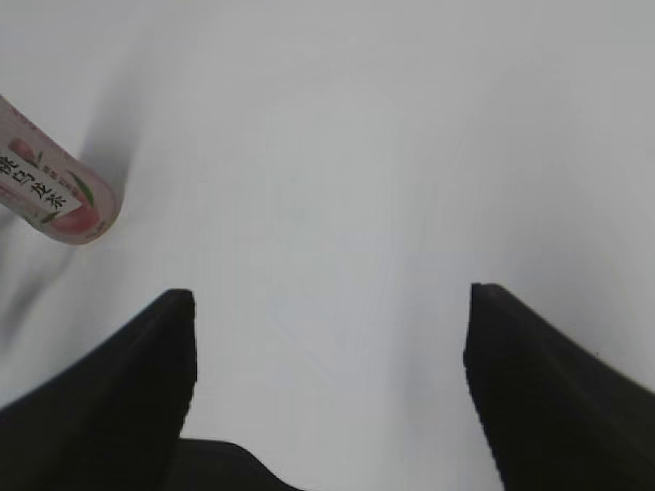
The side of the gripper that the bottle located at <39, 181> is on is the left.
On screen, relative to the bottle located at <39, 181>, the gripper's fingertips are lower.
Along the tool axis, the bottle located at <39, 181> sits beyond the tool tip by 10.2 in.
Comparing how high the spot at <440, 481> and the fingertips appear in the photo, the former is lower.
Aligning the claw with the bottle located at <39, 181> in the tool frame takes 8.0 in left and 2.4 in down.
